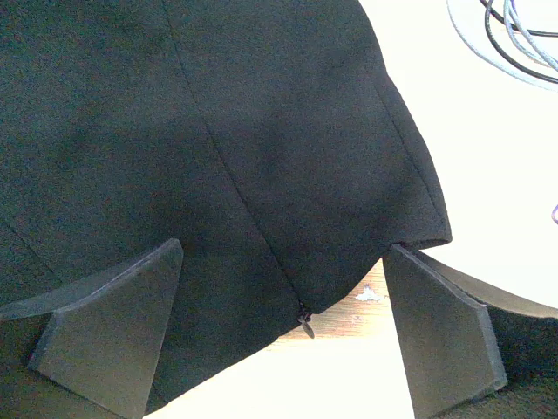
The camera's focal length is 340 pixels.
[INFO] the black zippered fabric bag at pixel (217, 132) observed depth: 0.174 m
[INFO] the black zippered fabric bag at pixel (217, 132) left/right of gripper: left
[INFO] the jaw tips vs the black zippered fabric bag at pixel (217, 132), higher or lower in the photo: lower
